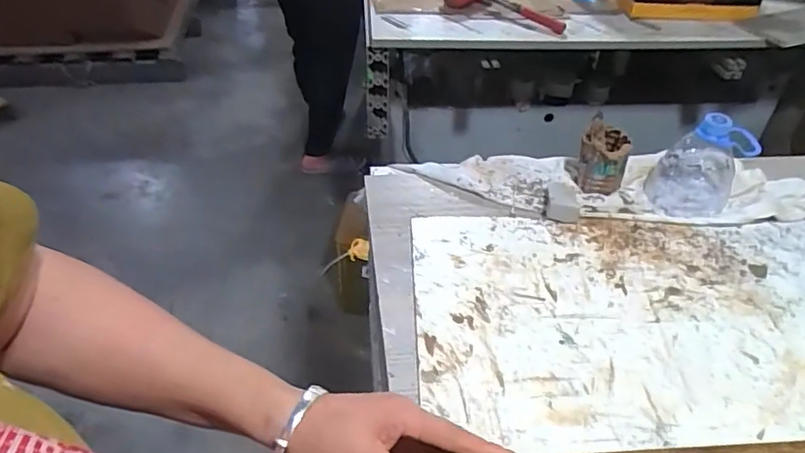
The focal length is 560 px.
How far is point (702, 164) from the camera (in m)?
0.675
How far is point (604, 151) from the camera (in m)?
0.734
